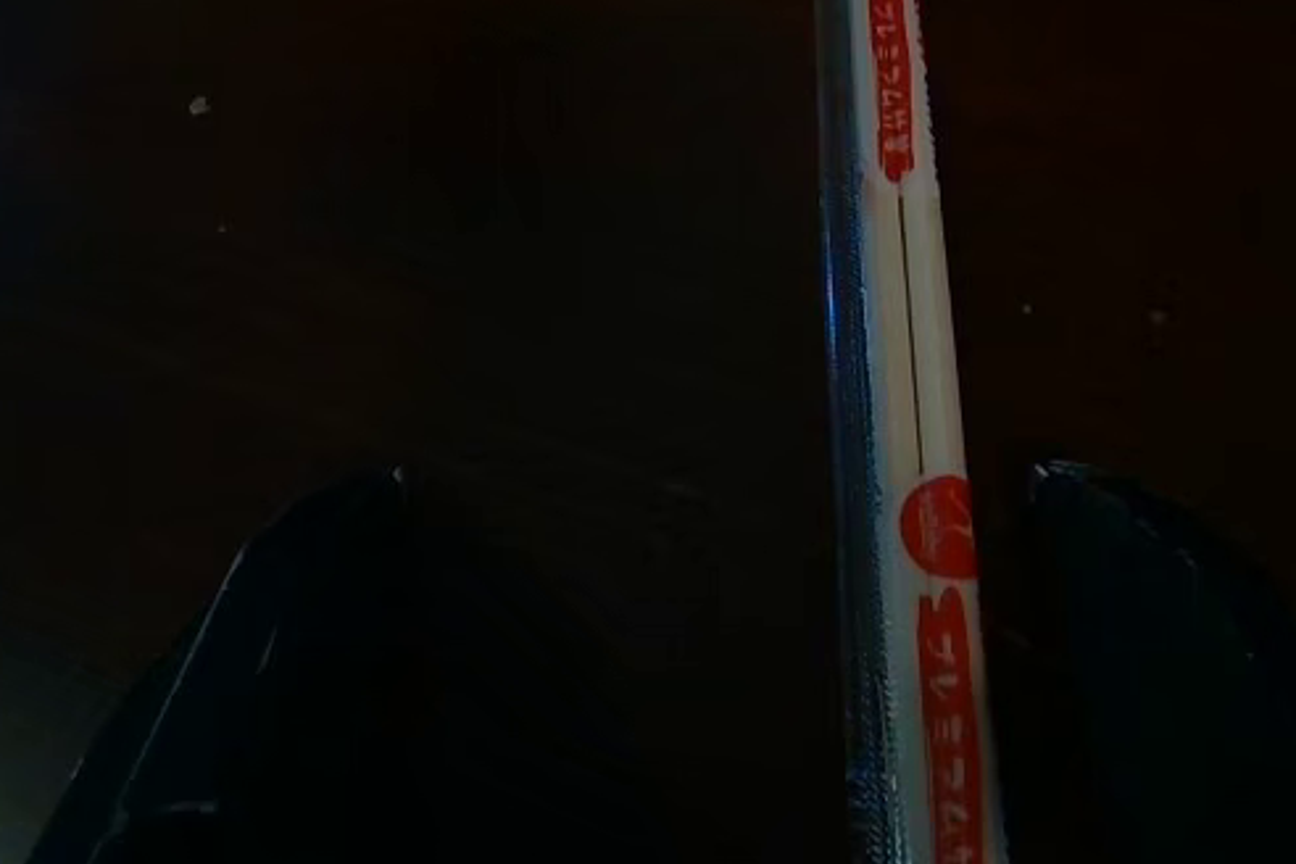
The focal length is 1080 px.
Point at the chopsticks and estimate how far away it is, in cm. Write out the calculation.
Pixel: (899, 385)
Edge pixels: (828, 366), (954, 353)
Span in pixels = √((954 - 828)² + (366 - 353)²) = 127 px
True span ≈ 1.3 cm
Depth = focal length · true span / span in pixels = 1080 · 1.3 / 127 = 11.1 cm
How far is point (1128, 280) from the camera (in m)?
0.12
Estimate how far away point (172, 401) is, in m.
0.11
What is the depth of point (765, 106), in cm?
12.4
